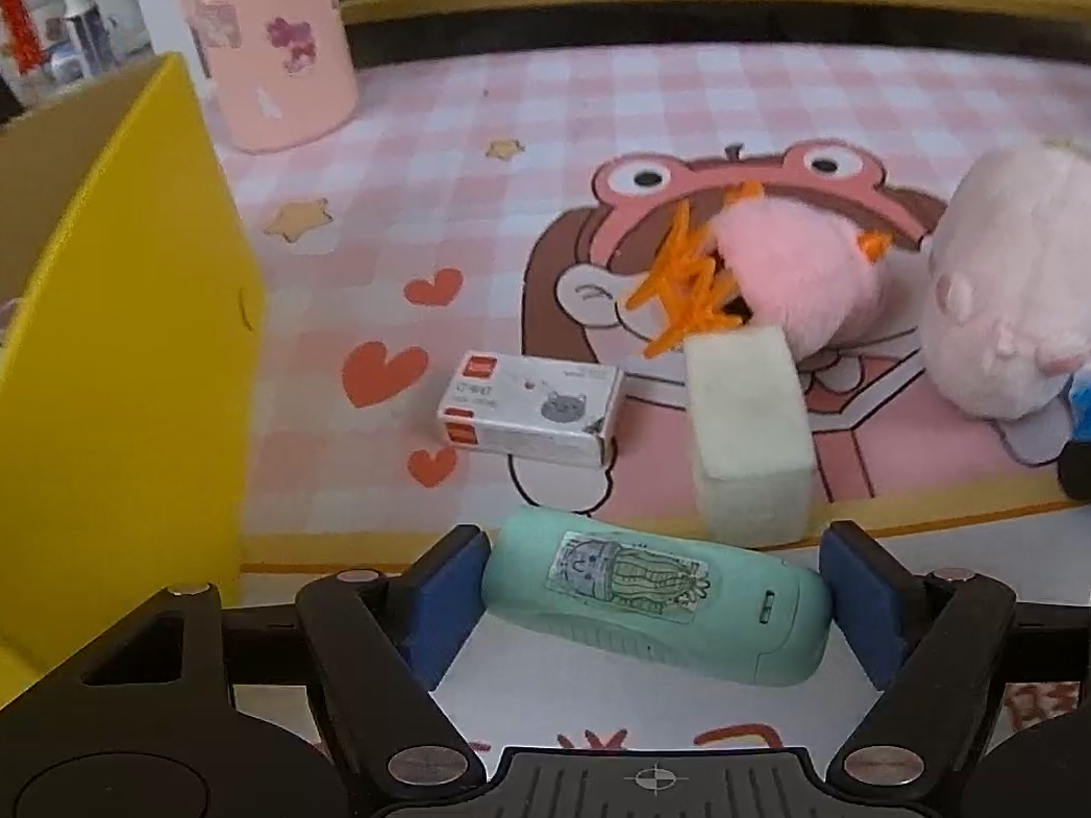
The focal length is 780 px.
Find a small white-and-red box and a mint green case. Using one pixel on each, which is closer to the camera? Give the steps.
Small white-and-red box: pixel (531, 409), depth ≈ 23.4 cm
Mint green case: pixel (636, 575), depth ≈ 13.3 cm
Compare the depths: 13.3 < 23.4
Closer: mint green case
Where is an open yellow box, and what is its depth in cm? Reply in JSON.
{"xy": [104, 362], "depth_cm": 14.9}
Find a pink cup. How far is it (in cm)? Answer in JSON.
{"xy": [261, 7], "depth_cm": 33.4}
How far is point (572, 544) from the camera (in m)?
0.138
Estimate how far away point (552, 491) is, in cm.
23.0
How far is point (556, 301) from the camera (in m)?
0.292
